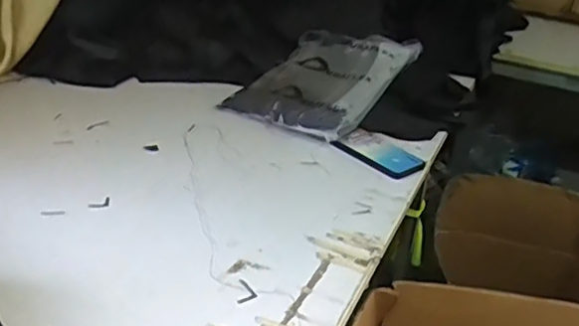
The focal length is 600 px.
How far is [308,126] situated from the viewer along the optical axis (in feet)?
3.32

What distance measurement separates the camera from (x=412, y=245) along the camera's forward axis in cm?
122.8

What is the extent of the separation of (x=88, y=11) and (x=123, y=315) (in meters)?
0.87

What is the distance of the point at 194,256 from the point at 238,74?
0.55 m

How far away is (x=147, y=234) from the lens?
0.76 meters

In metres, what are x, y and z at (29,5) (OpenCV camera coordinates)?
(-0.488, -0.296, 1.120)

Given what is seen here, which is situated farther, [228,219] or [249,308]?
[228,219]

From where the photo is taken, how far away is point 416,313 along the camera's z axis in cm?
104.0

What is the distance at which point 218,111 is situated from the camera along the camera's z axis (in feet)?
3.56

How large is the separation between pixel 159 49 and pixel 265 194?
0.51m

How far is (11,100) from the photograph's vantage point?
1051mm

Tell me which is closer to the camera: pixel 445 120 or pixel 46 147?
pixel 46 147

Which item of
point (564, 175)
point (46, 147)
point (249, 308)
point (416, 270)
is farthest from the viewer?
point (564, 175)

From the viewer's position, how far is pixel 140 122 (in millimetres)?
1034

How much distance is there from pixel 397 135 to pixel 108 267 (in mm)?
594

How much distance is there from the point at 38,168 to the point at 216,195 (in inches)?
10.46

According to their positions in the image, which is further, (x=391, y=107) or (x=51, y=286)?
(x=391, y=107)

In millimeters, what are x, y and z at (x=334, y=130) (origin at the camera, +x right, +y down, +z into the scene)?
(74, -53, 978)

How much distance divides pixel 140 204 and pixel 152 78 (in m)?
0.47

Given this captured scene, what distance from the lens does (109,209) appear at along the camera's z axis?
0.80 meters

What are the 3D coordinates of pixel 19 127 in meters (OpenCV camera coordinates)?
(-0.440, -0.058, 0.974)

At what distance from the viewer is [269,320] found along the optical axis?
64.6 cm

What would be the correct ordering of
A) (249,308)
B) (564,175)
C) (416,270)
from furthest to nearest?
(564,175), (416,270), (249,308)
